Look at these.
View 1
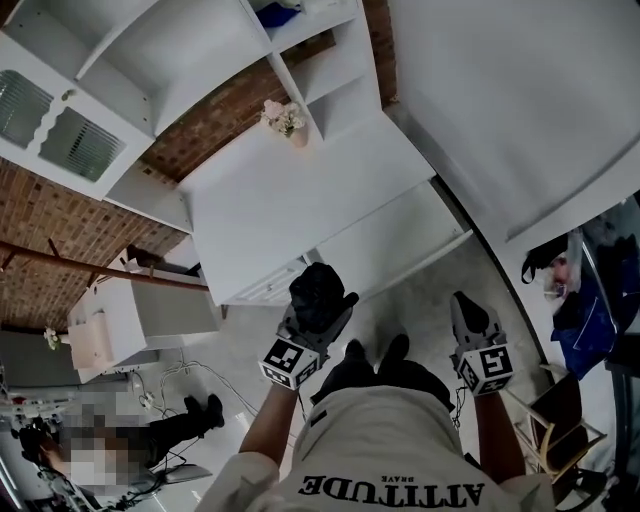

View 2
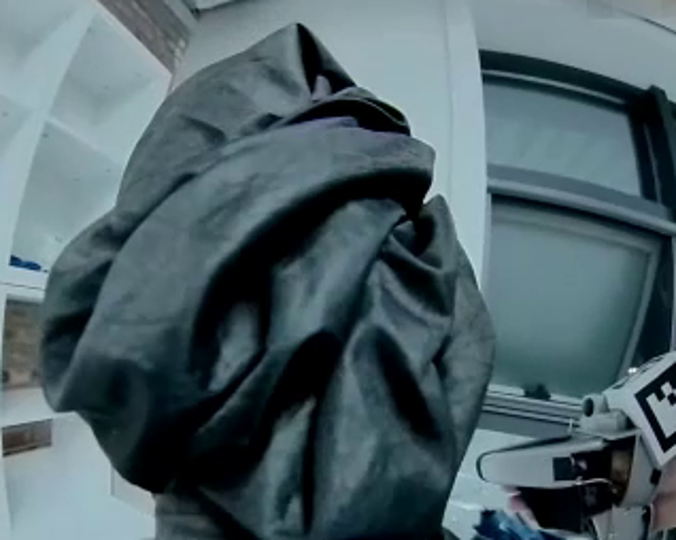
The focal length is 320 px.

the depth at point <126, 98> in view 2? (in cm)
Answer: around 80.8 cm
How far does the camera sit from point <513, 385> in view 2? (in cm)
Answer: around 120.5 cm
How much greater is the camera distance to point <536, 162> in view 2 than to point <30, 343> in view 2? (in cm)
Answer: around 71.1 cm
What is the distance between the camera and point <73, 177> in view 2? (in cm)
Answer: around 70.2 cm
